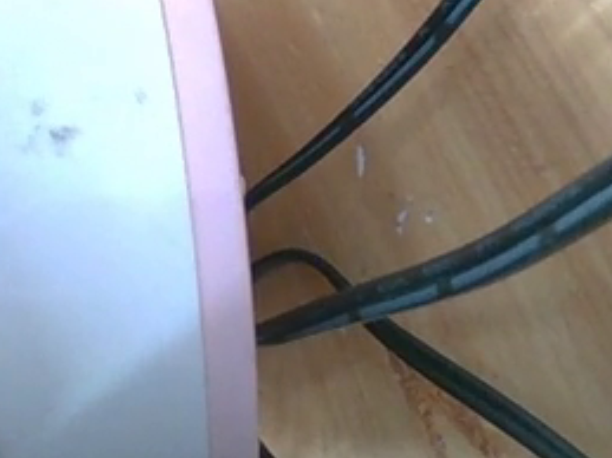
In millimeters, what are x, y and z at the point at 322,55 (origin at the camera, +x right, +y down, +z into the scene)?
(2, -25, 150)

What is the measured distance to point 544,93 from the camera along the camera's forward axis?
125mm

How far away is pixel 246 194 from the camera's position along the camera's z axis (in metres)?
0.164

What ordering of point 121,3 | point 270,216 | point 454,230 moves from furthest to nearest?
1. point 270,216
2. point 454,230
3. point 121,3

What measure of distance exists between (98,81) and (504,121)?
0.183 ft

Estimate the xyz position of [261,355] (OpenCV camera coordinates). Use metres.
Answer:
(-0.008, 0.021, 0.168)

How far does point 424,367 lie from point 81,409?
6.1cm

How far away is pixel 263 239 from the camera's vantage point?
0.165 meters

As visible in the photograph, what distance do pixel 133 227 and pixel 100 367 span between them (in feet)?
0.043

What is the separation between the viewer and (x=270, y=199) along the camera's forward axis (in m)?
0.162

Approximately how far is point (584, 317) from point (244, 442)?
0.048m

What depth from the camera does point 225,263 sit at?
9.3 centimetres

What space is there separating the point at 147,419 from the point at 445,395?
0.058 m

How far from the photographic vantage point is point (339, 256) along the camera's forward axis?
0.500 ft

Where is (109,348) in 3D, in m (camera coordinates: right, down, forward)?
(-0.018, 0.011, 0.091)

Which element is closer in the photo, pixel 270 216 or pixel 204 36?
pixel 204 36

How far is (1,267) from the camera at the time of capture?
3.51 inches

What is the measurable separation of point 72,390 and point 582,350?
0.063 meters

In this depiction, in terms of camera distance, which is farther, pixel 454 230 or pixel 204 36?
pixel 454 230

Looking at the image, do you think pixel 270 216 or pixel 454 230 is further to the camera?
pixel 270 216

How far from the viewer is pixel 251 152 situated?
16.4 centimetres

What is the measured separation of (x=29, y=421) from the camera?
0.300 feet

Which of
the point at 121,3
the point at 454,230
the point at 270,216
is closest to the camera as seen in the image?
the point at 121,3
